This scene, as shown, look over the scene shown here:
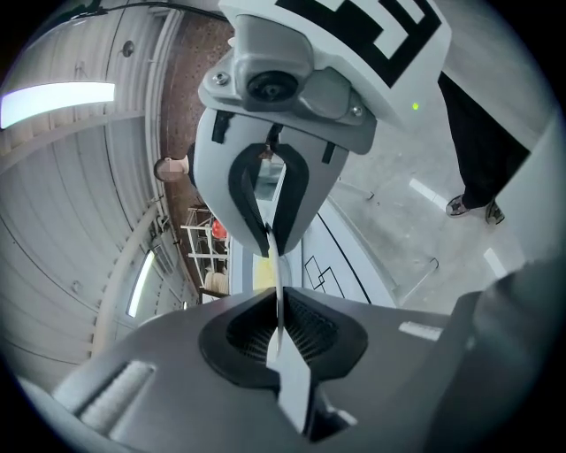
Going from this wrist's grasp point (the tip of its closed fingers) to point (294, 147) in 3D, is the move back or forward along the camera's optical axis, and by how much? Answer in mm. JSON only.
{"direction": "back", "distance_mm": 23}

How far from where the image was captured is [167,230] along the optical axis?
2.650 meters

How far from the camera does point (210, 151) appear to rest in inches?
3.09

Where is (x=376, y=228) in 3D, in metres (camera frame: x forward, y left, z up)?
(0.891, -0.729, -0.041)

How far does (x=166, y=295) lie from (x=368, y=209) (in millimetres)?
4190

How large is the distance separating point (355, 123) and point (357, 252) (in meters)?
0.292

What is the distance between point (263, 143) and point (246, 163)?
1.9cm

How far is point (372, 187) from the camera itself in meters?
0.933

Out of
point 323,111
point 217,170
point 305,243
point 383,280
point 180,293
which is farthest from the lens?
point 180,293

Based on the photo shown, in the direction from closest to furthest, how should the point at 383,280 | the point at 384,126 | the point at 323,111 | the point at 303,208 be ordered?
the point at 323,111 → the point at 303,208 → the point at 383,280 → the point at 384,126

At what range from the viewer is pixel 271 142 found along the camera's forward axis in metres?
0.088

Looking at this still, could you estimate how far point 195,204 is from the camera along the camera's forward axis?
273.2cm

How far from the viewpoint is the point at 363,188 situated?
3.358 feet

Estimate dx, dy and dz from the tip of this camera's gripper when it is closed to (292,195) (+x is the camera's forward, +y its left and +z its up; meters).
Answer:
(0.001, -0.002, 0.077)

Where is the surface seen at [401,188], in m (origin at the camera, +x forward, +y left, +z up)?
(0.713, -0.831, 0.243)

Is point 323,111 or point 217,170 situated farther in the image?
point 217,170

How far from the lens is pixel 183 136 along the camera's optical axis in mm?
1874

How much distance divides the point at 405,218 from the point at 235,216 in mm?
1037

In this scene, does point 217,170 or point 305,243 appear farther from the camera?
point 305,243

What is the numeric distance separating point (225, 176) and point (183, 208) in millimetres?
3466

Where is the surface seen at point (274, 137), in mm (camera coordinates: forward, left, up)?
(85, 4, 61)

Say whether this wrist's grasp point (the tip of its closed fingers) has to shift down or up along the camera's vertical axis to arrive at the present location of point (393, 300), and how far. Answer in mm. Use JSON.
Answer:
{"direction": "down", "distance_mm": 99}

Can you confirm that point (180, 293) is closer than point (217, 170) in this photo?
No

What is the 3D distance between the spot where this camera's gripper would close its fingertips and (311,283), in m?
0.397

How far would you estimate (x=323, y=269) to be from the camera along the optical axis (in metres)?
0.405

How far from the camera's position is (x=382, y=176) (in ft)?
2.793

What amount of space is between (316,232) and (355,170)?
3.334 feet
